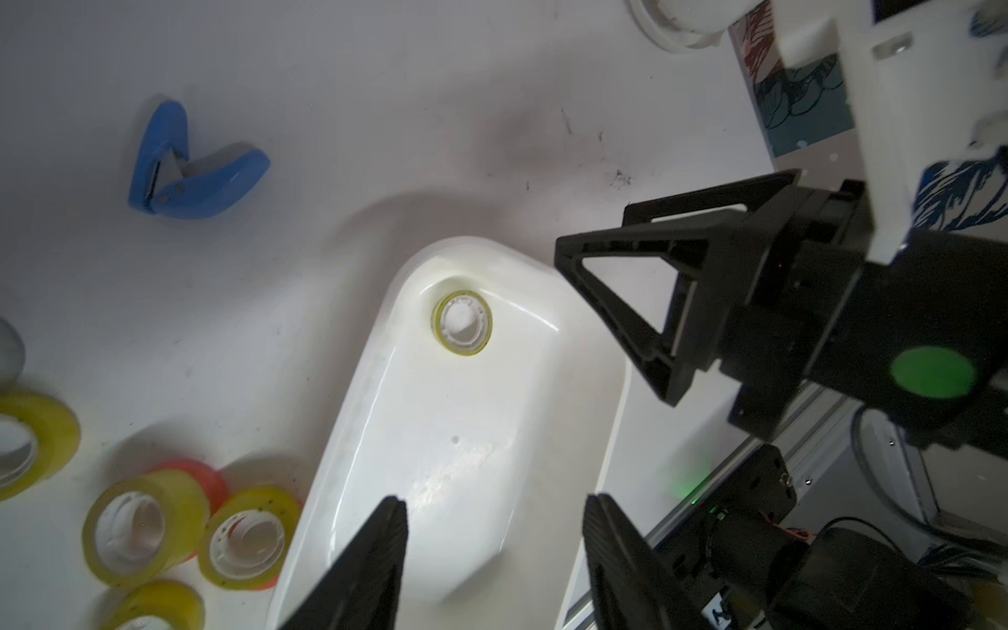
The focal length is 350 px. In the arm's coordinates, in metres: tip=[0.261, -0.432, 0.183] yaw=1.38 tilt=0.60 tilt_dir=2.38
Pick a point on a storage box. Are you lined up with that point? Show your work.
Storage box: pixel (469, 426)
Where the gripper would land if it went straight down: (418, 391)
Offset right in the image ~ 0.039 m
Offset up in the image ~ -0.027 m
Image right, in the arm's axes = (cos(yaw), sin(yaw)) = (cos(1.38), sin(1.38)) = (0.190, 0.982)
Image up, in the arm's axes = (-sin(yaw), cos(yaw)) = (-0.982, 0.190)
Move = offset right * image right + offset up * image up = 0.039 * (0.190, 0.982) + (-0.027) * (-0.982, 0.190) = (0.034, 0.033) m
Goal = tip + move = (0.261, -0.432) + (0.034, 0.033) = (0.295, -0.399) m
Length of the move = sqrt(0.034**2 + 0.033**2) = 0.047 m
Lined up (within 0.02 m)? 0.047 >= 0.02, so no
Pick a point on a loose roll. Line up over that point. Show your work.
Loose roll: pixel (144, 526)
Where the gripper would land if it went straight down: (418, 391)
Offset right in the image ~ -0.144 m
Offset up in the image ~ -0.054 m
Image right, in the arm's axes = (cos(yaw), sin(yaw)) = (cos(1.38), sin(1.38)) = (0.190, 0.982)
Image up, in the arm's axes = (-sin(yaw), cos(yaw)) = (-0.982, 0.190)
Move = offset right * image right + offset up * image up = -0.144 * (0.190, 0.982) + (-0.054) * (-0.982, 0.190) = (0.026, -0.152) m
Goal = tip + move = (0.261, -0.432) + (0.026, -0.152) = (0.287, -0.584) m
Length of the move = sqrt(0.026**2 + (-0.152)**2) = 0.154 m
Lined up already (within 0.02 m)? 0.154 >= 0.02, so no
